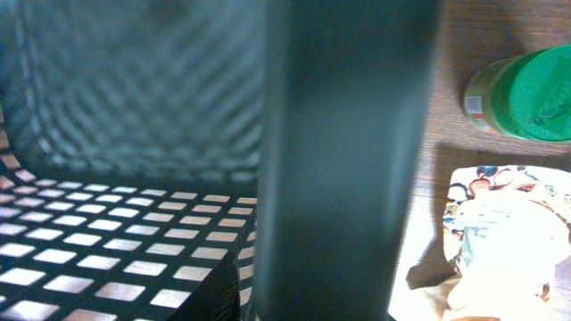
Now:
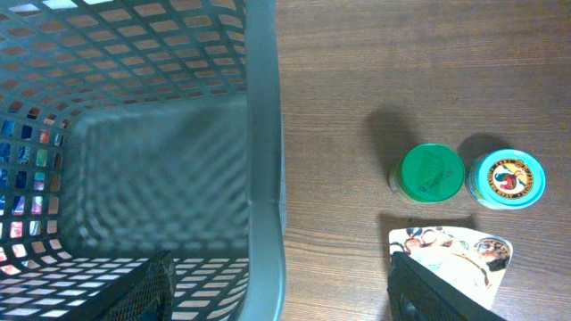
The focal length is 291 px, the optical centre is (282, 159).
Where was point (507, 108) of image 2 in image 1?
out of view
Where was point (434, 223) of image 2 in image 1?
[514, 160]
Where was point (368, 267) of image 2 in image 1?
[411, 207]
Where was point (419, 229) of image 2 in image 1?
[494, 168]
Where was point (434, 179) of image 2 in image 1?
[563, 106]
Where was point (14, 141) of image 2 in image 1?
out of view
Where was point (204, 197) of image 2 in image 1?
[195, 110]
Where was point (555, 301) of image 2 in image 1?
out of view
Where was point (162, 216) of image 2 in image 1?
[140, 134]
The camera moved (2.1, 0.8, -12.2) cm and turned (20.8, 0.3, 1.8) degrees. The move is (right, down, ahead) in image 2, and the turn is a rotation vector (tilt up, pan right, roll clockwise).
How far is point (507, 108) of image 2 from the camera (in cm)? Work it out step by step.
Match in image 1: out of view, so can't triangulate
Depth by eye: about 39.0 cm
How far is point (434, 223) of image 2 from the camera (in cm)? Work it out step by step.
Match in image 1: (514, 160)
Lens distortion: small
With the camera's turn undone = (514, 160) rotated by (-20.8, -0.3, -1.8) degrees = (528, 262)
Parallax in x = 528 - 434 = 94 px
Pixels from centre = 528 - 282 = 246 px
Depth = (focal length * move right - pixels from centre * move ahead) / parallax = (291 * 2.1 - 246 * (-12.2)) / 94 = (611.1 - (-3001.2)) / 94 = 3612.3 / 94 = 38.4 cm
